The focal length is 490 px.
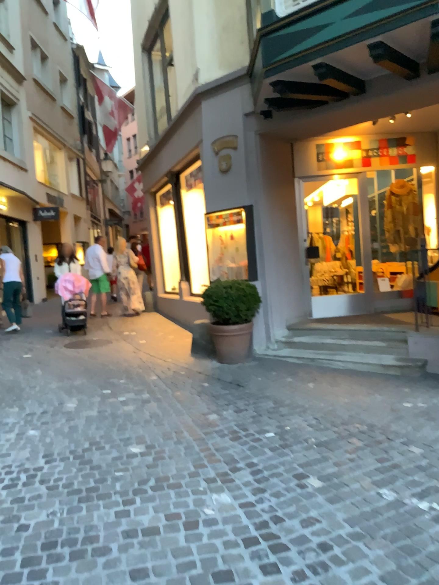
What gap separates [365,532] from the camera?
2.29 metres

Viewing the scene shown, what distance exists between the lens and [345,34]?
13.9 feet

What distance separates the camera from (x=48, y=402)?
4.54 metres

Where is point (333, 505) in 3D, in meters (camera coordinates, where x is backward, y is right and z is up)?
(-2.54, 0.60, -1.13)

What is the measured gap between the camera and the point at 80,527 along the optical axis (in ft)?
8.03

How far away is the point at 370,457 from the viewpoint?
309 centimetres

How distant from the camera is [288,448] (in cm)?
329

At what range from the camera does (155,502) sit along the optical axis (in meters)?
2.65

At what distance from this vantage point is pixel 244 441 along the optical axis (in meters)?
3.45

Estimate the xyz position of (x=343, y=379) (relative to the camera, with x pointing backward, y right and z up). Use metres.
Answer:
(-5.00, 1.27, -0.95)

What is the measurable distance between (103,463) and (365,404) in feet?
7.22

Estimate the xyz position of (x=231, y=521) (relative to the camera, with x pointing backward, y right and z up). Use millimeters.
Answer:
(-2439, 62, -1170)

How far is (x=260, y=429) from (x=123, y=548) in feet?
5.22

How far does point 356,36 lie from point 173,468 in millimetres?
3777

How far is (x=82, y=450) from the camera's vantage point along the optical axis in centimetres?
340
